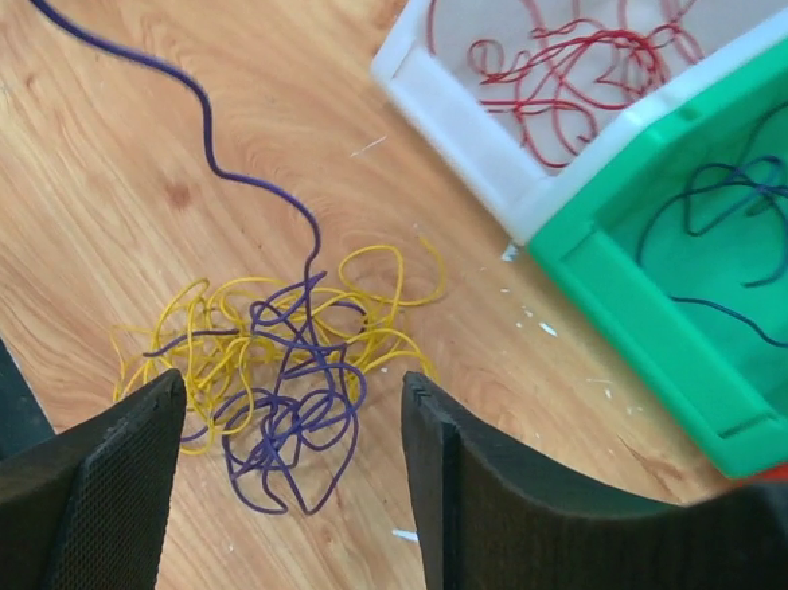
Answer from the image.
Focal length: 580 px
Query: Along the approach vector, what's the offset from the TCP to the white plastic bin at 495,160 (inches)? Just the number.
Result: 5
Query: Check whether the white plastic bin at 495,160 lies right of the TCP. Yes or no?
Result: Yes.
Query: Give the distance from the end effector fingertips to the green plastic bin at 713,362. Report lengths in inches. Just the number.
Result: 7
